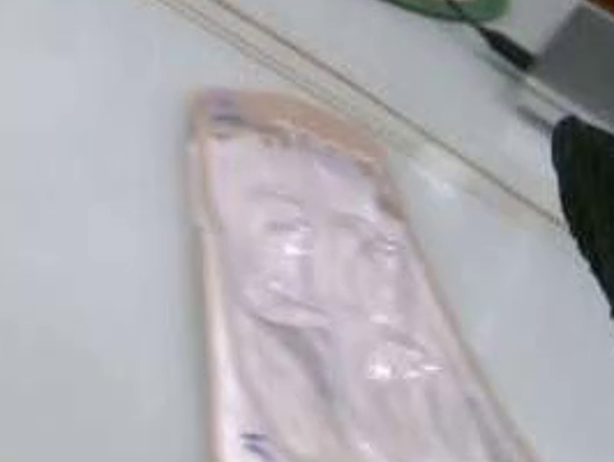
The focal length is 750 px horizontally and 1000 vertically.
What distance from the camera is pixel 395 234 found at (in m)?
0.346

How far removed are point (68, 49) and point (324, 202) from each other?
5.33 inches

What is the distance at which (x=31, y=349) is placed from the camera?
0.233m

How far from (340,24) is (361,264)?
0.190 m

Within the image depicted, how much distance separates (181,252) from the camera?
291 mm

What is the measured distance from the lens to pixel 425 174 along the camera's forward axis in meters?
0.396

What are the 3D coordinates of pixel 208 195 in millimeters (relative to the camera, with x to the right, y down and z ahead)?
(-42, -11, 315)

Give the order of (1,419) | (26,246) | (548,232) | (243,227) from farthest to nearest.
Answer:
(548,232) > (243,227) > (26,246) > (1,419)

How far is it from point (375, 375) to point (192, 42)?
181 mm

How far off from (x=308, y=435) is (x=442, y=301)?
9.4 cm

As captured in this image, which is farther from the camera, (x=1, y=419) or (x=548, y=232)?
(x=548, y=232)

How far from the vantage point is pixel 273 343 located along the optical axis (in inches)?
10.83

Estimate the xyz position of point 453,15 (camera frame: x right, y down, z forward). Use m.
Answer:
(0.101, -0.115, 0.551)

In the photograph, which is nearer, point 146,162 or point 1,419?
point 1,419

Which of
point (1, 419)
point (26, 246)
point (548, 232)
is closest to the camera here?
point (1, 419)

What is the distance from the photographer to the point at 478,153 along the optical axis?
0.432 meters

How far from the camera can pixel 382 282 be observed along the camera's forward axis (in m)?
0.321

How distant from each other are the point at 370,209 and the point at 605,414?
0.357 ft

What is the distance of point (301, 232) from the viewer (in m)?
0.322

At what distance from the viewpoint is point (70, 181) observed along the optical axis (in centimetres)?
29.0

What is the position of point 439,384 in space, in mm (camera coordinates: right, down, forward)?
(47, 42, 298)

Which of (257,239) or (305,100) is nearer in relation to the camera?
(257,239)

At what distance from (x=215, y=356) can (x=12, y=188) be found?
9.4cm
